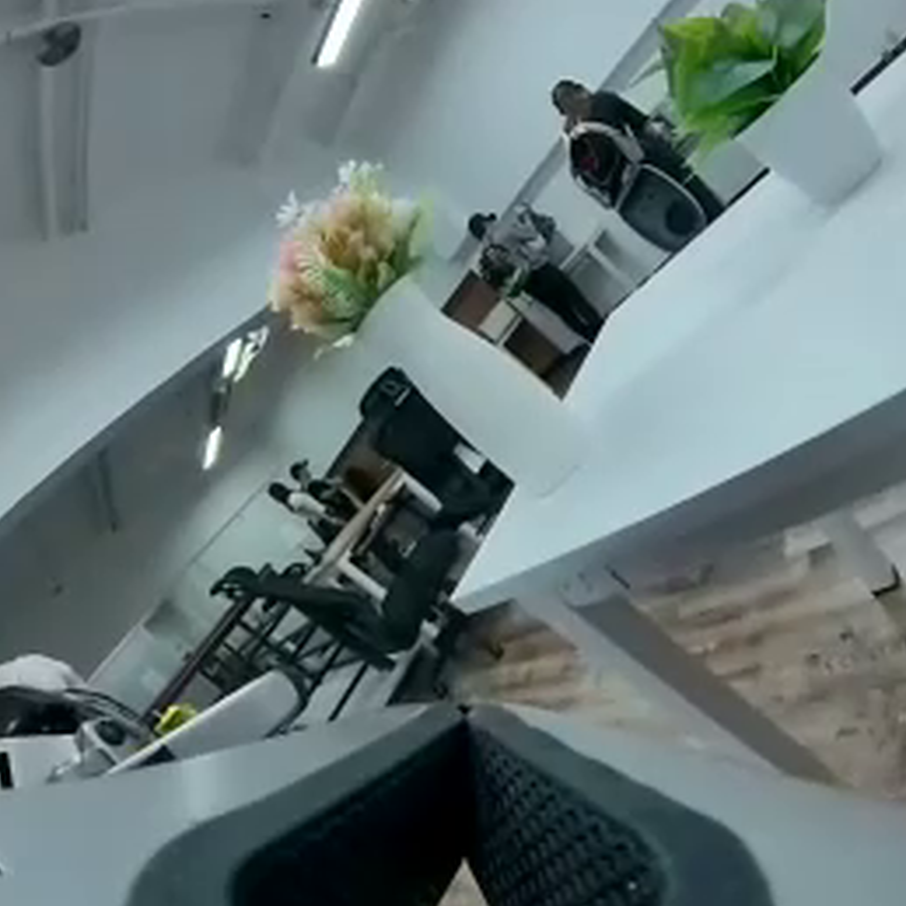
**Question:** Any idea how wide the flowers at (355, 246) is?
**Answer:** 0.151 meters wide.

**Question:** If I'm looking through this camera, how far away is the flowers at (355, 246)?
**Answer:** It's 0.437 meters away.

